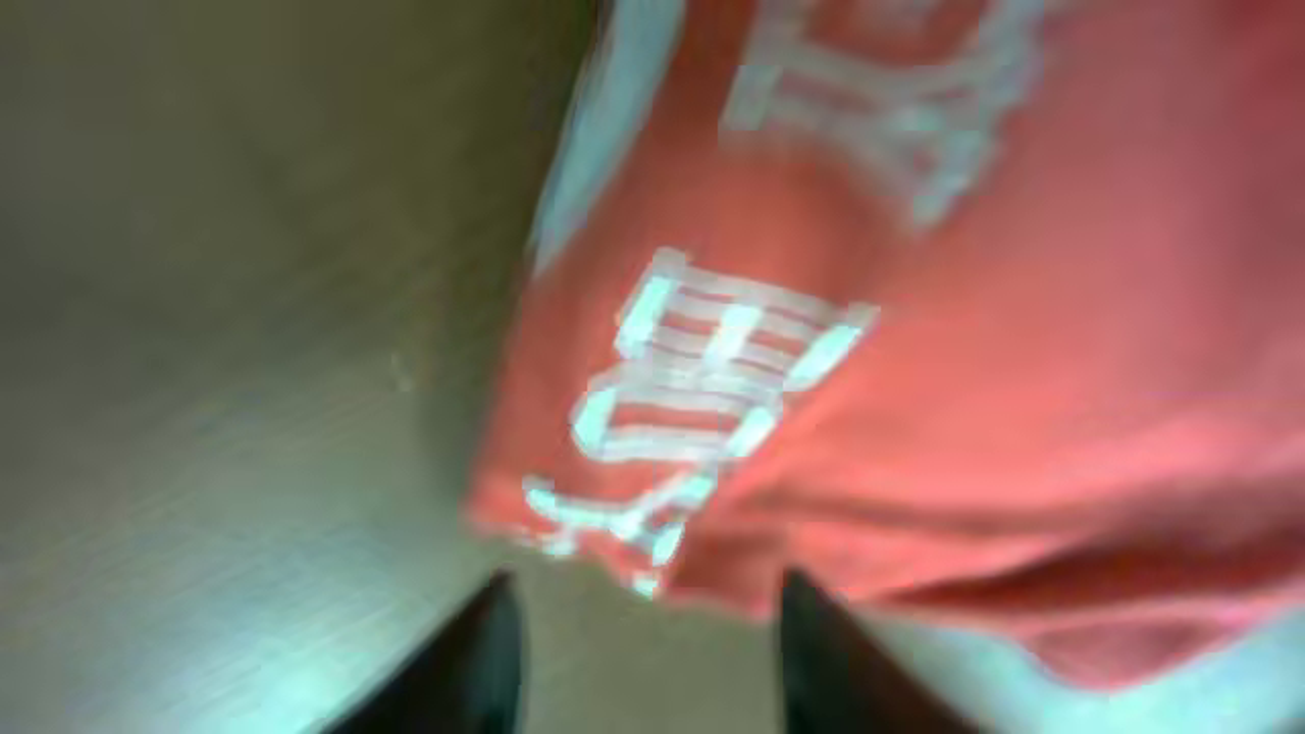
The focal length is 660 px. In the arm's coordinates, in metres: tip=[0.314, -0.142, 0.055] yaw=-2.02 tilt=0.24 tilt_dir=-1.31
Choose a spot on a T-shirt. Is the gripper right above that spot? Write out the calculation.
T-shirt: at (904, 365)
Where the gripper would land: (613, 476)
Offset right in the picture ≈ 0.060 m
Offset up in the picture ≈ 0.021 m
Picture right, in the arm's axes = (cos(yaw), sin(yaw)) = (cos(-2.02), sin(-2.02)) = (-0.434, -0.901)
Picture up, in the arm's axes = (-sin(yaw), cos(yaw)) = (0.901, -0.434)
Move = offset right · picture right + offset up · picture up = 0.060 · (-0.434, -0.901) + 0.021 · (0.901, -0.434) = (-0.007, -0.063) m
Target = tip + move = (0.314, -0.142) + (-0.007, -0.063) = (0.307, -0.205) m
Length of the move = √((-0.007)² + (-0.063)²) = 0.063 m
Lined up (within 0.02 m)? 0.063 ≥ 0.02, so no
